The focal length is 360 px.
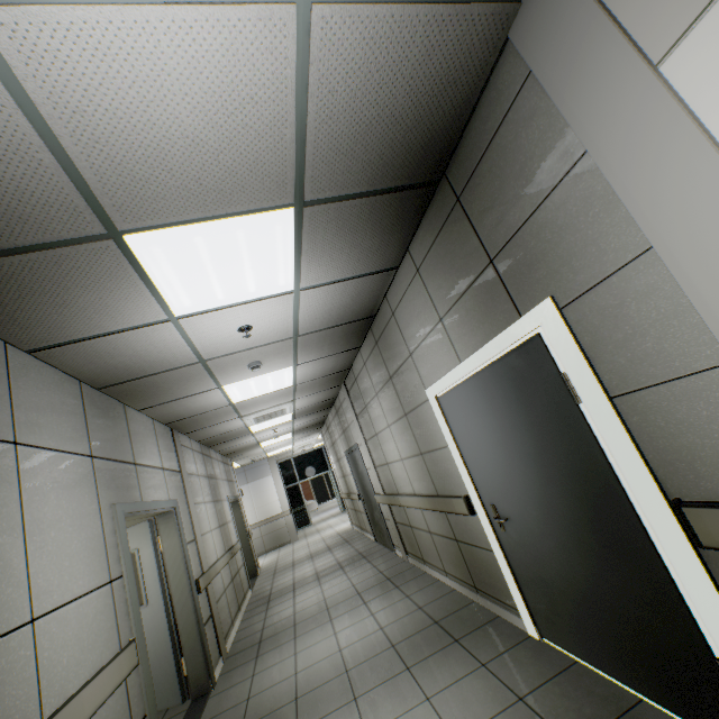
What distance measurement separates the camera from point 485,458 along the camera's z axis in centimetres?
288

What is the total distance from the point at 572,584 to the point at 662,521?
1014mm

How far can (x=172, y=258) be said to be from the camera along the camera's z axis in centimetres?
221

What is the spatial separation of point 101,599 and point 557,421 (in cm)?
335

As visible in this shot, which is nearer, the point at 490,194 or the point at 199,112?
the point at 199,112

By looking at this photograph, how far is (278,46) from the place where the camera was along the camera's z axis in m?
1.37

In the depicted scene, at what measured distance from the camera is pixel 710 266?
1.19 metres

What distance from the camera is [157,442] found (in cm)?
486

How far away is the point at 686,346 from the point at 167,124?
2.23 metres

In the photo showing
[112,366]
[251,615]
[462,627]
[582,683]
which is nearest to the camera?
[582,683]

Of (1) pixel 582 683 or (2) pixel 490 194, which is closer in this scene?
(2) pixel 490 194

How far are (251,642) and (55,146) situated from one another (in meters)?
6.19

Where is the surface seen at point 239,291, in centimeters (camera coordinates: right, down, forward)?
(-93, -53, 280)

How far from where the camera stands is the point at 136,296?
2414 mm

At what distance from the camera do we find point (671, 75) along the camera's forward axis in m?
1.17

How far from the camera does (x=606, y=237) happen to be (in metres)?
1.52

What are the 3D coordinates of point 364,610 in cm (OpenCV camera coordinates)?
(7, 331, 475)

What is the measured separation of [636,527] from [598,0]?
87.3 inches

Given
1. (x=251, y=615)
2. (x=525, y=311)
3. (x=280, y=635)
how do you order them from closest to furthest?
(x=525, y=311) < (x=280, y=635) < (x=251, y=615)

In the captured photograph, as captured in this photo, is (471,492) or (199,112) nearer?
(199,112)

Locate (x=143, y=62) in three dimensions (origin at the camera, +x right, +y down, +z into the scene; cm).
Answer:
(-76, -105, 127)

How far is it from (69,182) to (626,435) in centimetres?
273

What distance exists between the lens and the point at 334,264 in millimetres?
2926
